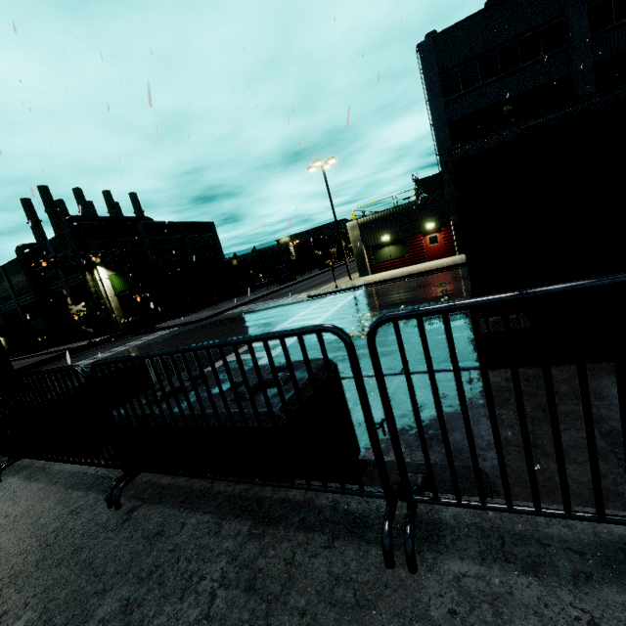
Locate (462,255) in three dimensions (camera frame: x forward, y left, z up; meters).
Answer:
(23.17, -11.04, 4.24)

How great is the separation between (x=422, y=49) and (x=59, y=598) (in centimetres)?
2948

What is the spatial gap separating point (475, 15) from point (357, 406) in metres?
27.3

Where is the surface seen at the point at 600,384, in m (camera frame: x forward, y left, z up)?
(4.29, -3.94, -0.99)

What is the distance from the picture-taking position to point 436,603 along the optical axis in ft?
3.63

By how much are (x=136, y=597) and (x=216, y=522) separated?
0.44 meters

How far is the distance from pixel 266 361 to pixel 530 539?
991 centimetres

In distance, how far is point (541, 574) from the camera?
111cm

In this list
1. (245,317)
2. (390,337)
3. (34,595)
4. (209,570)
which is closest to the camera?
(209,570)

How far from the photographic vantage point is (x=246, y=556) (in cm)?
151

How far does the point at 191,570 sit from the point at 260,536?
35 cm

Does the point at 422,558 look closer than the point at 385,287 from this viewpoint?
Yes

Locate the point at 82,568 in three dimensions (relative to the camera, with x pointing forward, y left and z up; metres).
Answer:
(1.71, 1.25, -1.39)

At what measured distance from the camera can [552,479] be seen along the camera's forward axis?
3.07 m

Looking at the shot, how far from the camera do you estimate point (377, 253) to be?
88.5 feet

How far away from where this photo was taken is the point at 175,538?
174 cm

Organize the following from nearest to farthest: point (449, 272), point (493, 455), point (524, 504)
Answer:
1. point (524, 504)
2. point (493, 455)
3. point (449, 272)

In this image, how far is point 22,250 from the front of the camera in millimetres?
46250

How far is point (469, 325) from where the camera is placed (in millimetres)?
8859

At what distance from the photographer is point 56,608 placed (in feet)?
4.94

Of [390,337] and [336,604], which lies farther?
[390,337]

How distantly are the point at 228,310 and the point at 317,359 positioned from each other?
32.0m

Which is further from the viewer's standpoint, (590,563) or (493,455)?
(493,455)
